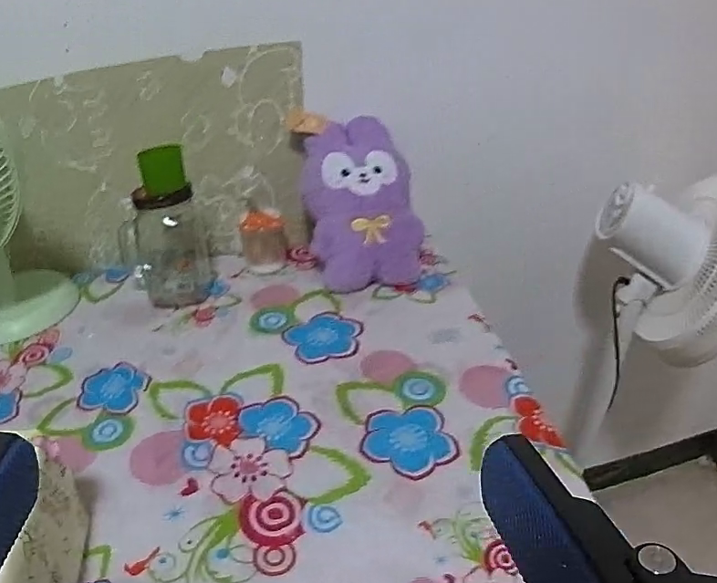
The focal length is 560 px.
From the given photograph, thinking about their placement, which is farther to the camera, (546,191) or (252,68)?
(546,191)

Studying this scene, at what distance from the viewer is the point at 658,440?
118.3cm

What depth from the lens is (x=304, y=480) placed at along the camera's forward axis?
410mm

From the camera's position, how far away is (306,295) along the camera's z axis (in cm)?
66.1

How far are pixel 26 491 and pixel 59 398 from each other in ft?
1.495

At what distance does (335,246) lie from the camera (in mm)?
653

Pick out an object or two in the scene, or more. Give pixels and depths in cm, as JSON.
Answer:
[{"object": "white standing fan", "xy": [682, 268], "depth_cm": 69.1}]

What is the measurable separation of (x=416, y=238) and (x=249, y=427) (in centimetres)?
32.1

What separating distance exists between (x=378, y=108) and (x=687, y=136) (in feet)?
1.819

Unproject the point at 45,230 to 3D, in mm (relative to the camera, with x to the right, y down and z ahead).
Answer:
(-441, -87, 707)

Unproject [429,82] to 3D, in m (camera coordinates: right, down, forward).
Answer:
(0.102, -0.276, 0.714)

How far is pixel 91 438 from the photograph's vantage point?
0.442m

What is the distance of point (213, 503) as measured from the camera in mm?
388

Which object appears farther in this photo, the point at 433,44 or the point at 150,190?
the point at 433,44

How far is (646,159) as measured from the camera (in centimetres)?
82.8

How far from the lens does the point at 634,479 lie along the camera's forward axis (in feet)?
4.113

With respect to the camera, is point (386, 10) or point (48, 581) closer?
point (48, 581)

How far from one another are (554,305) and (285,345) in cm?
53.8
